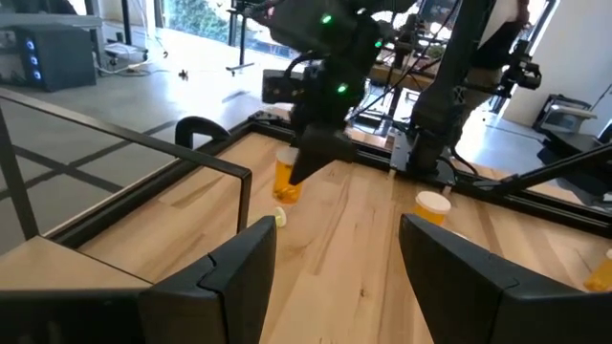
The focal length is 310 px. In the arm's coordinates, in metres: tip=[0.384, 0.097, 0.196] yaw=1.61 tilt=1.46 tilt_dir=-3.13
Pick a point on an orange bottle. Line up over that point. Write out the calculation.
Orange bottle: pixel (285, 179)
Where the gripper would land: below the image
Offset right in the image ~ -0.018 m
Offset up in the image ~ 0.278 m
Image right, in the arm's axes = (cos(yaw), sin(yaw)) = (cos(1.61), sin(1.61)) = (-0.039, 0.999)
Image up, in the arm's axes = (-sin(yaw), cos(yaw)) = (-0.999, -0.039)
Move = offset right * image right + offset up * image up = -0.018 * (-0.039, 0.999) + 0.278 * (-0.999, -0.039) = (-0.277, -0.029) m
New position = tip + move = (0.384, 0.097) + (-0.277, -0.029) = (0.107, 0.068) m
Distance to move = sqrt((-0.277)**2 + (-0.029)**2) = 0.279 m
Already lined up (within 0.02 m)? 0.279 >= 0.02, so no
